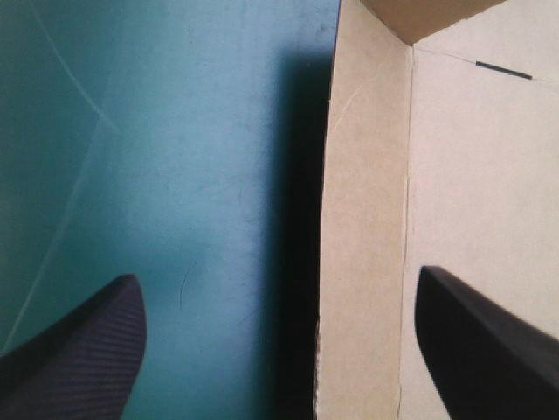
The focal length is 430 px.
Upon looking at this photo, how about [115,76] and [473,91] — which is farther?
[473,91]

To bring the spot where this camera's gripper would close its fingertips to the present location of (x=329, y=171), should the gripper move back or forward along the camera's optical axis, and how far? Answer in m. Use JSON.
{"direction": "forward", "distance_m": 0.127}

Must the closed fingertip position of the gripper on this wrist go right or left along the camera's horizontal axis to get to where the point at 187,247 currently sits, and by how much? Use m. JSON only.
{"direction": "left", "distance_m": 0.054}

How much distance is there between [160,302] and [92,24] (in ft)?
0.536

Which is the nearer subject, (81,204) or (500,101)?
(81,204)

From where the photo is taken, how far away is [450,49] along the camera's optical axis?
342mm

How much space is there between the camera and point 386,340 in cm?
29.1

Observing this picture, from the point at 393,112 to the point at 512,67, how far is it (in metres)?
0.131

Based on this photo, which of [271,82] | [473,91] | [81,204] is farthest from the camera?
[473,91]

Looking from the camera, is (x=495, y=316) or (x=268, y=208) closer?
(x=495, y=316)

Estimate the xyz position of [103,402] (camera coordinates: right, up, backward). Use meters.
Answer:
(-0.037, -0.046, -0.094)

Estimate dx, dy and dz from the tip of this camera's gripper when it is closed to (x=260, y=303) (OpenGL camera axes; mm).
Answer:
(-11, -40, -148)

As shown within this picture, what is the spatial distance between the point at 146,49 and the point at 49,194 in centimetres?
10.0

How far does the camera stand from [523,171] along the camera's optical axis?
35.7 centimetres

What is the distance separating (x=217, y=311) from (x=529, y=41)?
340 millimetres

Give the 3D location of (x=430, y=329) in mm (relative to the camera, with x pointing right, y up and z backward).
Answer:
(39, -36, -110)

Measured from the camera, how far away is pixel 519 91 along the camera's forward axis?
0.363 metres

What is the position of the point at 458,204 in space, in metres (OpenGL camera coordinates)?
(0.139, -0.012, -0.331)

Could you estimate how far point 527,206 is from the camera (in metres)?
0.355

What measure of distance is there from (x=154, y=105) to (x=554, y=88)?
0.337 m

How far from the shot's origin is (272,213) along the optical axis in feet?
0.905

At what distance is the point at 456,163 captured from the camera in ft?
1.094

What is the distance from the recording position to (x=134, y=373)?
0.364 feet

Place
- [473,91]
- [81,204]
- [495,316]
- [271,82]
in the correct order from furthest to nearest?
[473,91]
[271,82]
[81,204]
[495,316]

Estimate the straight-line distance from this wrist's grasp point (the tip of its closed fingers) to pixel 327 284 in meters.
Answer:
0.125

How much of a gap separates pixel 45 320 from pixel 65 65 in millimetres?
138

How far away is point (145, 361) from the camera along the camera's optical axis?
0.792 feet
